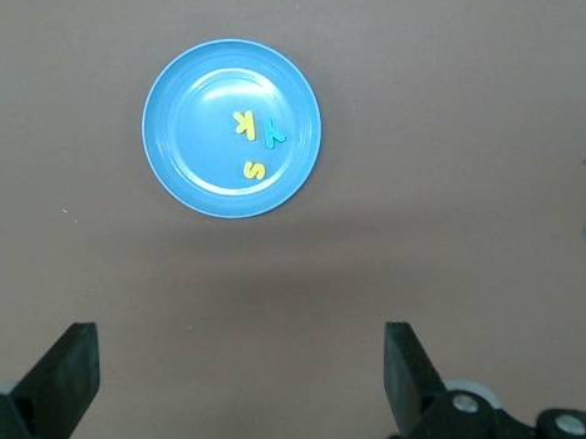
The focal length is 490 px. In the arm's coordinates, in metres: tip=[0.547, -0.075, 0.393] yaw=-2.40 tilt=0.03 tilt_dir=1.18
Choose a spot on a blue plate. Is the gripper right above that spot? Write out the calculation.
Blue plate: pixel (232, 113)
Spot straight below the gripper: (274, 169)
Offset right in the image ~ -0.047 m
Offset up in the image ~ 0.064 m
Image right, in the arm's axes = (cos(yaw), sin(yaw)) = (cos(-2.40), sin(-2.40)) = (-0.737, -0.675)
Image up, in the arm's axes = (-sin(yaw), cos(yaw)) = (0.675, -0.737)
Move = offset right * image right + offset up * image up = -0.047 * (-0.737, -0.675) + 0.064 * (0.675, -0.737) = (0.078, -0.015) m
Target = tip + move = (0.547, -0.075) + (0.078, -0.015) = (0.625, -0.090) m
Distance to move = sqrt(0.078**2 + (-0.015)**2) = 0.079 m
Lined up (within 0.02 m)? 0.079 >= 0.02, so no
